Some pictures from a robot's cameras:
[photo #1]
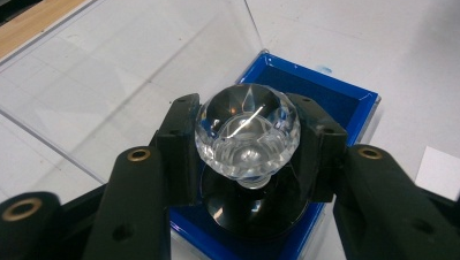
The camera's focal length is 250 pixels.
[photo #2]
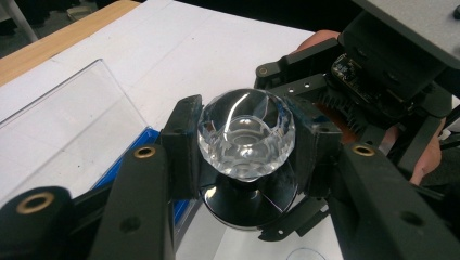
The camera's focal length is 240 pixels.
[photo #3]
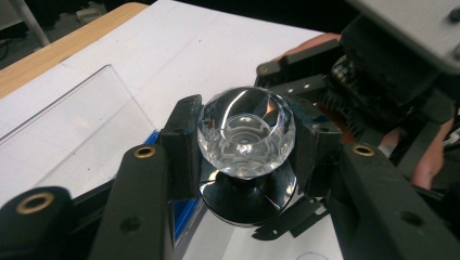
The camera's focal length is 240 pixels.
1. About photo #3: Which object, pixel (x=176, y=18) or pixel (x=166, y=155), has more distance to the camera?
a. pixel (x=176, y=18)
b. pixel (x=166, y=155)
a
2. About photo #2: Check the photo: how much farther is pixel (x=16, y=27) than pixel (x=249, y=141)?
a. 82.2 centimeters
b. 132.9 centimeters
b
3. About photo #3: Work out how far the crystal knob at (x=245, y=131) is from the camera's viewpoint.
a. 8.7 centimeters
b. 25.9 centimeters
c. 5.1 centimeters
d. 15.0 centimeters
a
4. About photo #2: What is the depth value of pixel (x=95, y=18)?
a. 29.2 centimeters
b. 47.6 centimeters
b
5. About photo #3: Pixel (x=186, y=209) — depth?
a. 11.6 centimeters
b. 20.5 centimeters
b
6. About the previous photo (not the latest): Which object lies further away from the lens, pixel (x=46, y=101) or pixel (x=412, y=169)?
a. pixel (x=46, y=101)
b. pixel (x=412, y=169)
a
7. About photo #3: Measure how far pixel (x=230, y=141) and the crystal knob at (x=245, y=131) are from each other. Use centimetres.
0.7 centimeters
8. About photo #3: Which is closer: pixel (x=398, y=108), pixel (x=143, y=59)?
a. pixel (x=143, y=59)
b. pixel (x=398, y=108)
b
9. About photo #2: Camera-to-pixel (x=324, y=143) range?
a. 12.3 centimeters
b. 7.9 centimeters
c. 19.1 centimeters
b
